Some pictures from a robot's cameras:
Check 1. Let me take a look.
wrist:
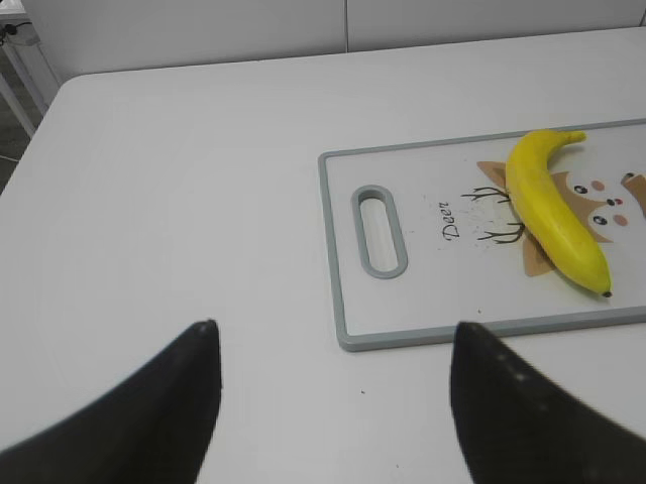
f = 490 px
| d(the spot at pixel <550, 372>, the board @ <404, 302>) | 12 cm. |
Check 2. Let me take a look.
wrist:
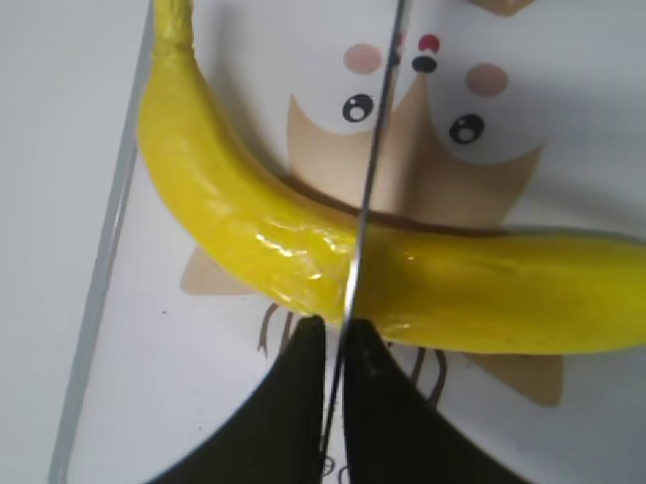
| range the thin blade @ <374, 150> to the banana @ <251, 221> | 5 cm. |
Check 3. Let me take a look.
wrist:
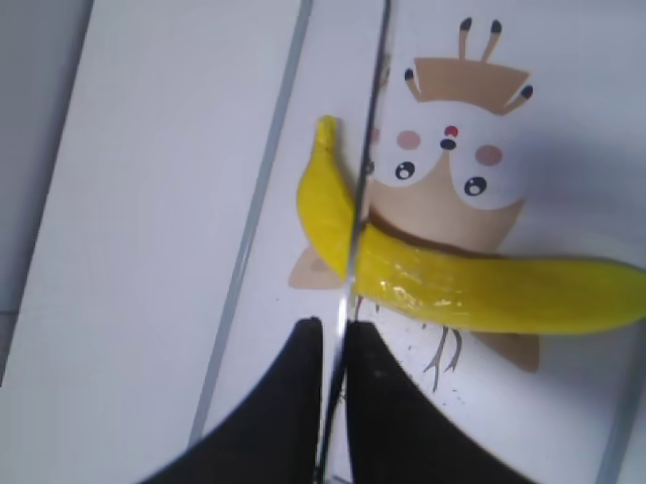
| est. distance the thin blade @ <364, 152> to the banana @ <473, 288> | 10 cm. |
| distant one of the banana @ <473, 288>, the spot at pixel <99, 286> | The spot at pixel <99, 286>. |
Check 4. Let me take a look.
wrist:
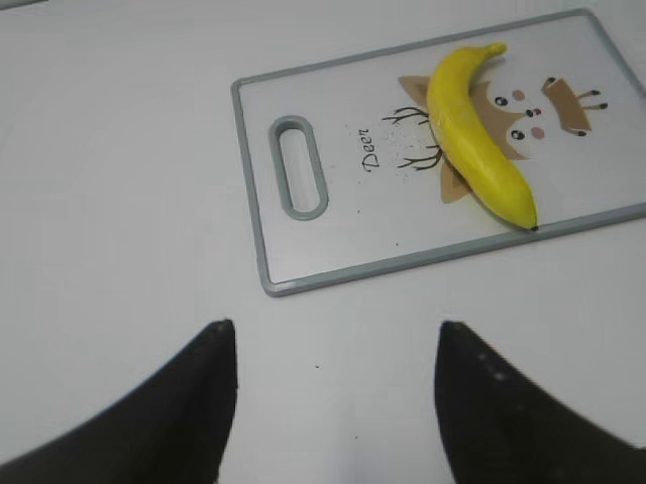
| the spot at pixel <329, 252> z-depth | 40 cm. |
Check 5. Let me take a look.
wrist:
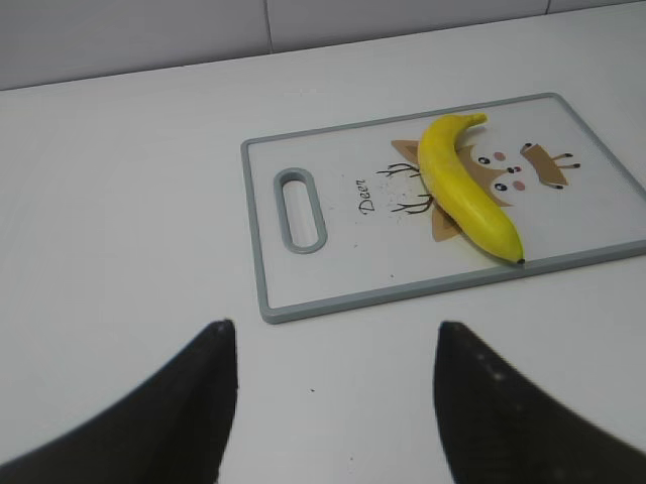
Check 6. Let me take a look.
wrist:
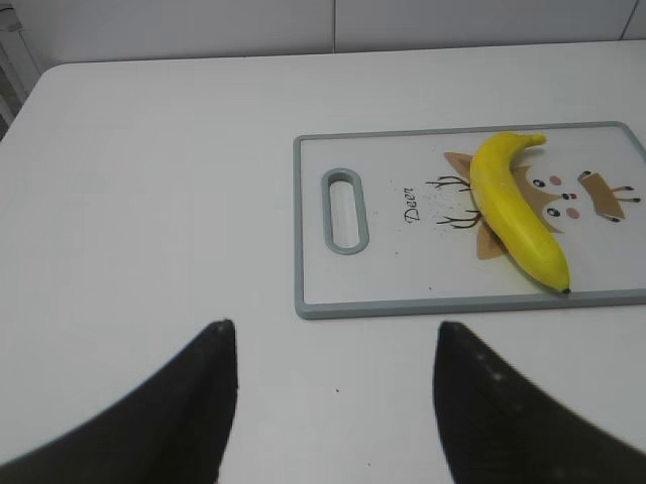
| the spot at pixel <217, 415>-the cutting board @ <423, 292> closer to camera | The spot at pixel <217, 415>. |
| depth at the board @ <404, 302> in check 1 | 40 cm. |
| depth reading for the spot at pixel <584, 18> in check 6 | 67 cm. |
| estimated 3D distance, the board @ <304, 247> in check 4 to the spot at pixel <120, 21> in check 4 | 35 cm. |
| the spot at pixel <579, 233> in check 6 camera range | 45 cm. |
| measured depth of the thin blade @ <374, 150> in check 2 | 16 cm. |
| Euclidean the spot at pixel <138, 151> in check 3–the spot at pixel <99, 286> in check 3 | 10 cm. |
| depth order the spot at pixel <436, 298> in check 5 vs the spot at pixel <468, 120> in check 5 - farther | The spot at pixel <468, 120> in check 5. |
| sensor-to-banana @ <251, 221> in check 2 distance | 13 cm. |
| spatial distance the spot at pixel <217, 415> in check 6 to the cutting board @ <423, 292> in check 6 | 32 cm. |
